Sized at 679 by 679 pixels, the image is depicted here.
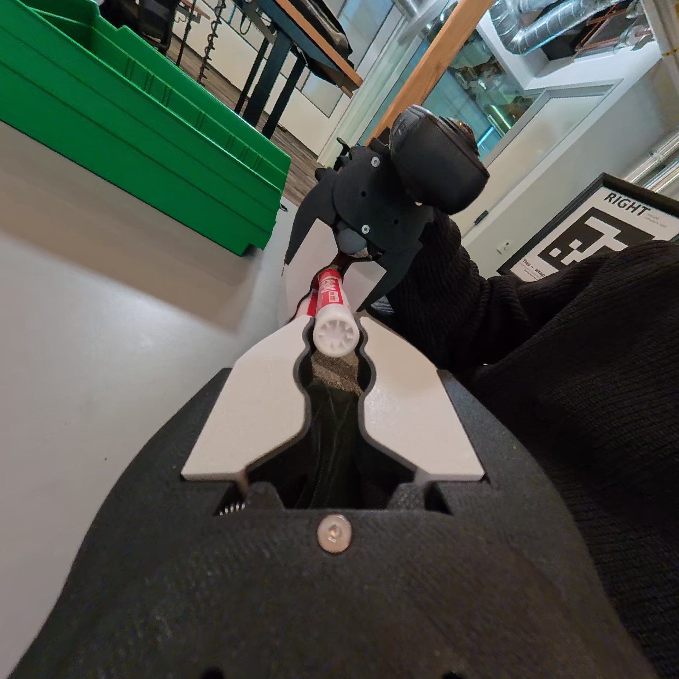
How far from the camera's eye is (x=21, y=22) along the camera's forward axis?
0.723 ft

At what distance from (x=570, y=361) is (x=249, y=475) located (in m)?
0.319

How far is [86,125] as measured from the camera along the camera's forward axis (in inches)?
10.56

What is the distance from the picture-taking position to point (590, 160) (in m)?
2.399

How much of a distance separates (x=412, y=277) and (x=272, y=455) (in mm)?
314

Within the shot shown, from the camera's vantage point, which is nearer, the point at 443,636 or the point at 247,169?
the point at 443,636

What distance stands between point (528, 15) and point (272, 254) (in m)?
4.279

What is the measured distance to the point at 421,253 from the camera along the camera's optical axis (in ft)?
1.054

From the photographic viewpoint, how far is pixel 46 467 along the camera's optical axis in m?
0.137

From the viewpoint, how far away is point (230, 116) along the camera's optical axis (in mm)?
426

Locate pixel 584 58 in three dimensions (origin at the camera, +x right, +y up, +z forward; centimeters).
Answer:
(231.4, 265.4, 268.8)

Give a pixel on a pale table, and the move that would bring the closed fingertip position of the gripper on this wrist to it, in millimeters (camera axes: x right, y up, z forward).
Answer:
[92,367], offset (-152, -26, 33)

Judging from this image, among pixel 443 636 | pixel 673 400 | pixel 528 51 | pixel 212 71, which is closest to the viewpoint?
pixel 443 636

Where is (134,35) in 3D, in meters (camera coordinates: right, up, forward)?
(-0.263, 0.391, 0.366)

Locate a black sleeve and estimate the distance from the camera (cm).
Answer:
[551,367], 28.2 cm

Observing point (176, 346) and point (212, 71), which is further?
point (212, 71)

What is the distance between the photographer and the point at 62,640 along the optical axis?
0.136 ft

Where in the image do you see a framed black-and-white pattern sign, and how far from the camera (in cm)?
(607, 234), 66.3 cm

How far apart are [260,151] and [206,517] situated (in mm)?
532

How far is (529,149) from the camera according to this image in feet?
9.613
